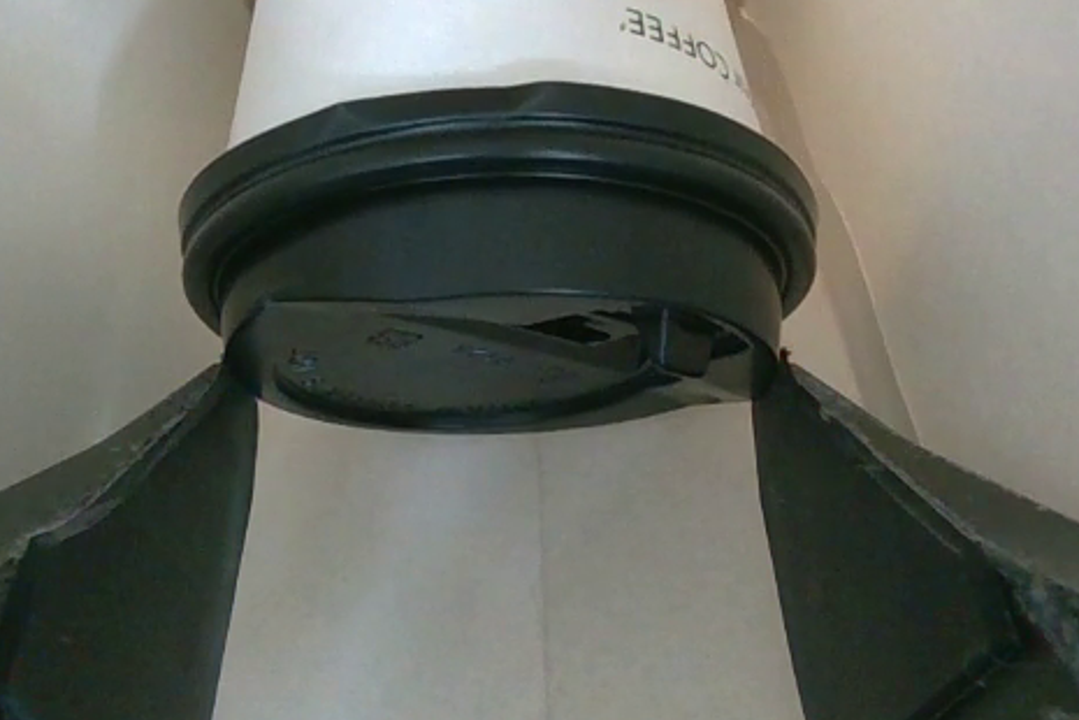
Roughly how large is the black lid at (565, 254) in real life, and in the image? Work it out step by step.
True span ≈ 8.7 cm
Opposite edges: (184, 276), (812, 241)
Apparent span = √((812 - 184)² + (276 - 241)²) = 629 px
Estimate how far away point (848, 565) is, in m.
0.108
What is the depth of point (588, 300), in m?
0.122
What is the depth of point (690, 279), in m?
0.127
